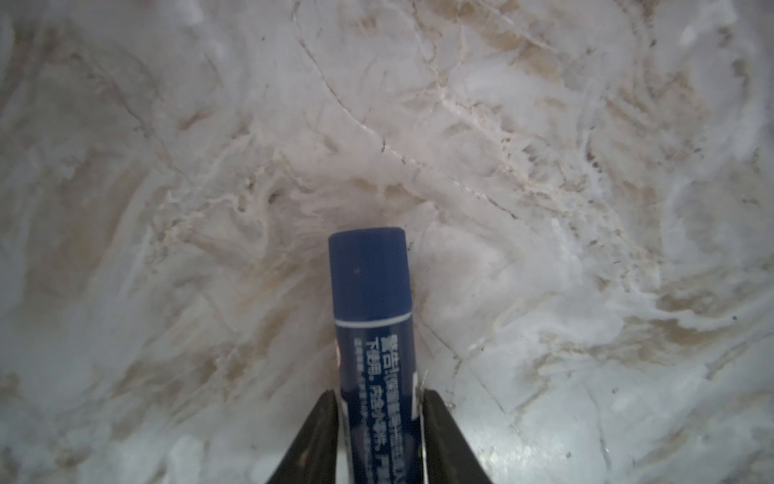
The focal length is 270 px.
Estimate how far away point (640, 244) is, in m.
0.104
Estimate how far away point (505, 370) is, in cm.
10.3
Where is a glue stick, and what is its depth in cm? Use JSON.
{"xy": [368, 293], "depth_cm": 7.9}
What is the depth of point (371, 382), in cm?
7.9
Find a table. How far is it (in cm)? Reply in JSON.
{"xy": [544, 167], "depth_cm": 10.3}
